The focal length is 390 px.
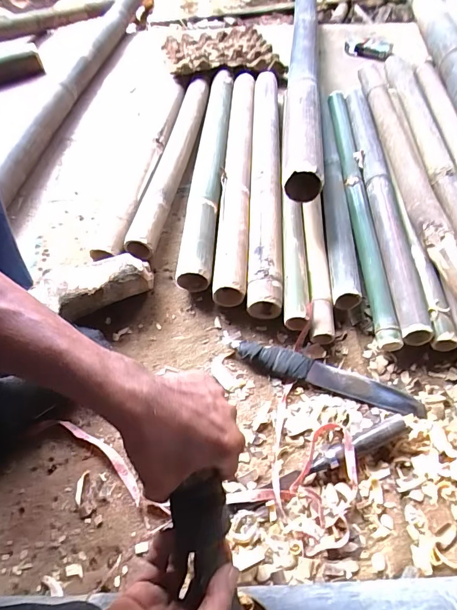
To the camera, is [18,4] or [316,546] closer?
[316,546]

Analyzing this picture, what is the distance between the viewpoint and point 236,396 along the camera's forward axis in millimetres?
550

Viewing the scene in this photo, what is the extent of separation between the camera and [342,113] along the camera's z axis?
34.04 inches

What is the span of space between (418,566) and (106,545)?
348 millimetres

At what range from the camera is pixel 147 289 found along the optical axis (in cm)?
63.8

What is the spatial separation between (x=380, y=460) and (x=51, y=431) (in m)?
0.430

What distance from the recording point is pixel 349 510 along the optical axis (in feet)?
1.514

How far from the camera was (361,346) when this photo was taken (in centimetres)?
57.6

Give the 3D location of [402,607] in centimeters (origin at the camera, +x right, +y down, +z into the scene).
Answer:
(15.7, 27.3, 35.7)

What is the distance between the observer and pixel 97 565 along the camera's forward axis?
1.481ft

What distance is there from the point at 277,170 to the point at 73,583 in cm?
68.1

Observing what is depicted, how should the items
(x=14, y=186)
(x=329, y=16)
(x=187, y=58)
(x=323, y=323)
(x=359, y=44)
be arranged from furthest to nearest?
(x=329, y=16), (x=359, y=44), (x=187, y=58), (x=14, y=186), (x=323, y=323)

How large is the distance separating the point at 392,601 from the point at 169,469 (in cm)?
25.1

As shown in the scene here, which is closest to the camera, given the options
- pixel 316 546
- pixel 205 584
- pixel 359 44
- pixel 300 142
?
pixel 205 584

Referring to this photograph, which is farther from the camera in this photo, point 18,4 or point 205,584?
point 18,4

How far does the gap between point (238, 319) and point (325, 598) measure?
359 mm

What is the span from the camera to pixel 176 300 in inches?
25.37

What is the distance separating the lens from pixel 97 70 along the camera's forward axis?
3.295 ft

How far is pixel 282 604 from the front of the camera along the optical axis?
37.1cm

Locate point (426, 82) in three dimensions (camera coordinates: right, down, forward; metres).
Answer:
(0.438, -0.494, 0.875)

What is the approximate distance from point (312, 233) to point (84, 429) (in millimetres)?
459

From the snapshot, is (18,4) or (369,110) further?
(18,4)

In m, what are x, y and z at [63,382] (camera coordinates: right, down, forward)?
(-0.117, 0.055, 0.281)
